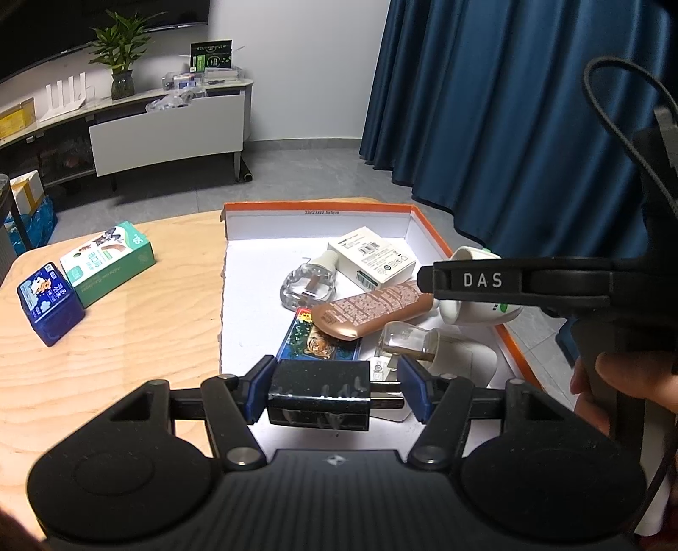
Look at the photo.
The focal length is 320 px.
Relative to the camera, the spot at (311, 120) sits at a depth of 163 cm.
The spot at (103, 320) lies at roughly 24 cm from the camera.
The spot at (311, 120) lies at a distance from the spot at (98, 314) of about 171 cm.
Of the spot at (78, 344) and the spot at (257, 40), the one farther from the camera is the spot at (257, 40).
